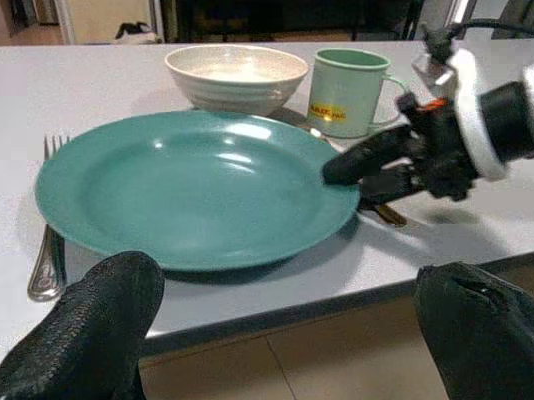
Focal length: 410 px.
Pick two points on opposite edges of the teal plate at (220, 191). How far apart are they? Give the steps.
True size ≈ 22.3 cm
Edges: (36, 191), (357, 191)
Size in pixels = 357 - 36 = 321 px
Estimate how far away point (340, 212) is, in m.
0.28
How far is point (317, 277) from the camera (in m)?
0.27
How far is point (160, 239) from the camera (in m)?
0.28
